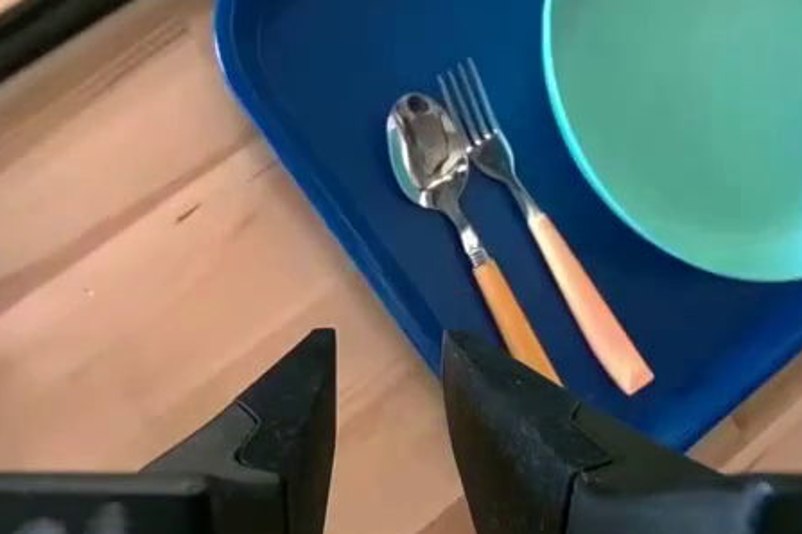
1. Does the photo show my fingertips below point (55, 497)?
nope
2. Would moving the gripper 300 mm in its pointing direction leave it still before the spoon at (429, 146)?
nope
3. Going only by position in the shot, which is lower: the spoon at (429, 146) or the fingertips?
the fingertips
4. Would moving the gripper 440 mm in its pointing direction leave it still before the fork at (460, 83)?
nope
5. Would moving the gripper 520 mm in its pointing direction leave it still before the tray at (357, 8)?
nope
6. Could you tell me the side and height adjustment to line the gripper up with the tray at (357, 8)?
left by 3 mm, then up by 75 mm
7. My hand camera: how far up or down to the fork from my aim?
up by 36 mm
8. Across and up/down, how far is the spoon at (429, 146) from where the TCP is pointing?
right by 35 mm, then up by 5 mm
